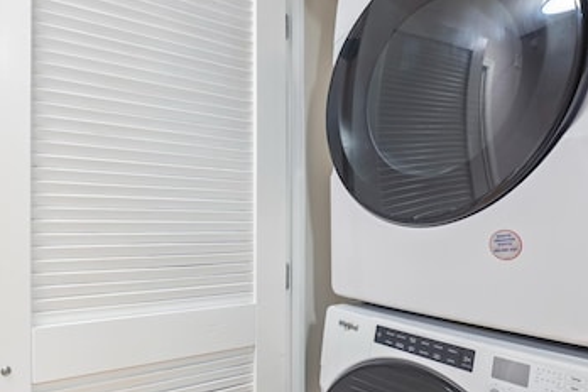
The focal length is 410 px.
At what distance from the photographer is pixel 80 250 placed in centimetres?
90

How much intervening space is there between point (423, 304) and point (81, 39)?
975 millimetres

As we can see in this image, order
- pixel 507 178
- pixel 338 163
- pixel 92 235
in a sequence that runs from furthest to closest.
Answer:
pixel 338 163, pixel 92 235, pixel 507 178

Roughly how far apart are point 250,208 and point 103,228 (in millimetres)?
448

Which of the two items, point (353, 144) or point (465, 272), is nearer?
point (465, 272)

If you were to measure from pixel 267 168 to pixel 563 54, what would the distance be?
742 mm

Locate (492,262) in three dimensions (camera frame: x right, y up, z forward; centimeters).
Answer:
(32, -12, 77)

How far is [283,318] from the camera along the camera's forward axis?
1.28m

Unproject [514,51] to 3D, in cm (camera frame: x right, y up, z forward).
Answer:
(34, 23, 79)

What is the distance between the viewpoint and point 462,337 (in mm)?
817

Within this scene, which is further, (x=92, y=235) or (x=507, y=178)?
(x=92, y=235)

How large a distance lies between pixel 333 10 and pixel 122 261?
3.80 ft

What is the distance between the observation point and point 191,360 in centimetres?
107

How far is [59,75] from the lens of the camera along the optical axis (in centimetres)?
91

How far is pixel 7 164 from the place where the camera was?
31.4 inches

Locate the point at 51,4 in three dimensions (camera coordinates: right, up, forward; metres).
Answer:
(-0.57, 0.44, 0.91)

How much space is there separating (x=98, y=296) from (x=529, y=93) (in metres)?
0.94

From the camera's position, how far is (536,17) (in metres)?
0.76

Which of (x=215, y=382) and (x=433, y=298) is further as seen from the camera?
(x=215, y=382)

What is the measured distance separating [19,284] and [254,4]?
1025mm

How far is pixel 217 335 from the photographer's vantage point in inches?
43.6

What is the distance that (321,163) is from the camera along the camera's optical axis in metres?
1.47

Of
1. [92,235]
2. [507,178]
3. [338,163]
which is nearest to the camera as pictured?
[507,178]
